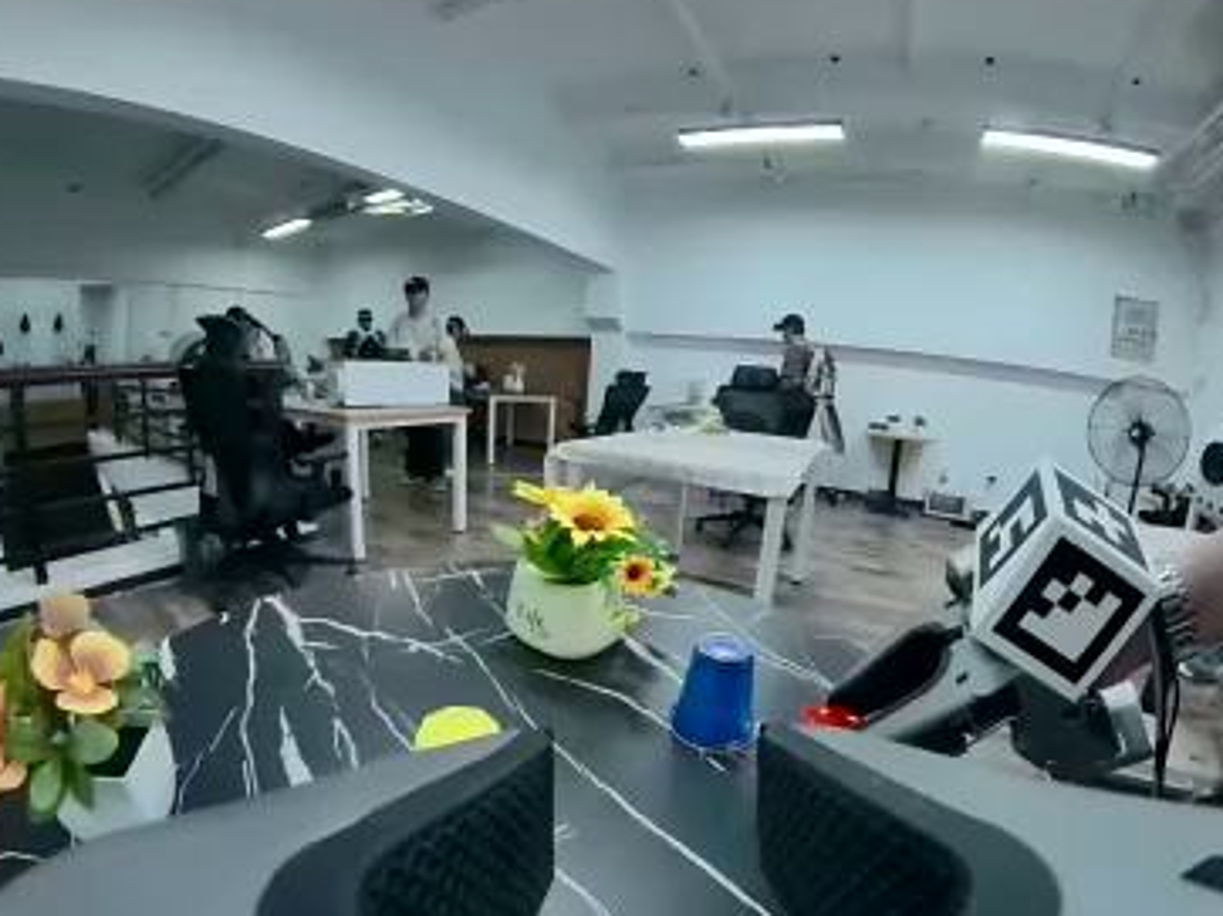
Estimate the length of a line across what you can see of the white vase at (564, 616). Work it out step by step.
True size ≈ 11.9 cm
Edges: (509, 600), (619, 633)
Size in the image = sqrt((619 - 509)^2 + (633 - 600)^2) = 115 px
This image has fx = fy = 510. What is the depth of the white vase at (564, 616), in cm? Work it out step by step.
Depth = focal length * true size / size in the image = 510 * 11.9 / 115 = 52.8 cm
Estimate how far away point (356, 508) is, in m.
2.341
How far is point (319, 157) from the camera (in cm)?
230.8
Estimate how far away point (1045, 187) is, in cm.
361.6
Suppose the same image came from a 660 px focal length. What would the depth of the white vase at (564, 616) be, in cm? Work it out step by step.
Depth = focal length * true size / size in the image = 660 * 11.9 / 115 = 68.3 cm
